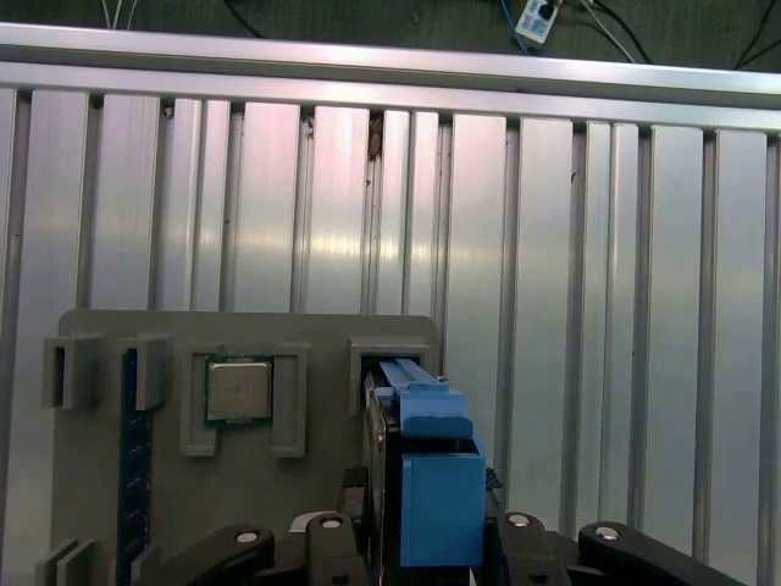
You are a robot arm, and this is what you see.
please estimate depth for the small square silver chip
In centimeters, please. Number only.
25.3
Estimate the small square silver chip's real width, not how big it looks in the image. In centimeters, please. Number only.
3.2
